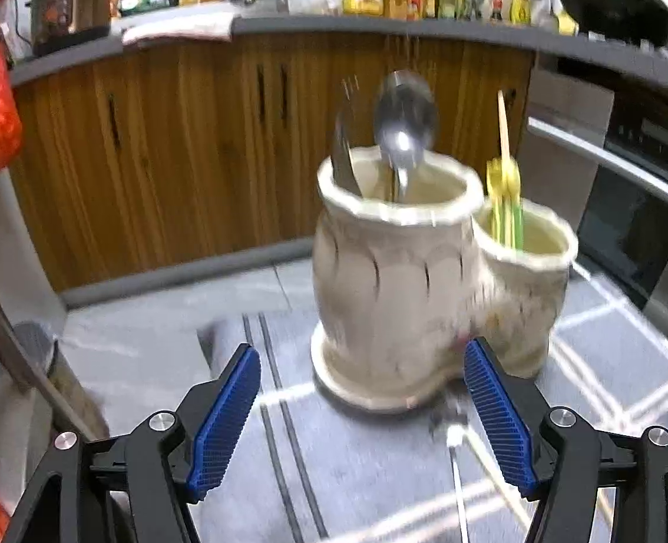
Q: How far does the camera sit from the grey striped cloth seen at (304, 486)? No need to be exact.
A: 20 cm
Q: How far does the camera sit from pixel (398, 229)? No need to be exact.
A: 15 cm
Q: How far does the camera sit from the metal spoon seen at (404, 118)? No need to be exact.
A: 18 cm
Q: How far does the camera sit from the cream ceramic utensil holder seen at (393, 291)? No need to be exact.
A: 17 cm
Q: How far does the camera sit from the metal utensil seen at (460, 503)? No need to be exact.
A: 18 cm
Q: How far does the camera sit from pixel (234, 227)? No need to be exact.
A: 108 cm
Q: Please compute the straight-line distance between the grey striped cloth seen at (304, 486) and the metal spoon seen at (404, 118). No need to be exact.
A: 22 cm
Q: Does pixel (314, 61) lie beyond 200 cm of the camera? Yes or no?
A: no
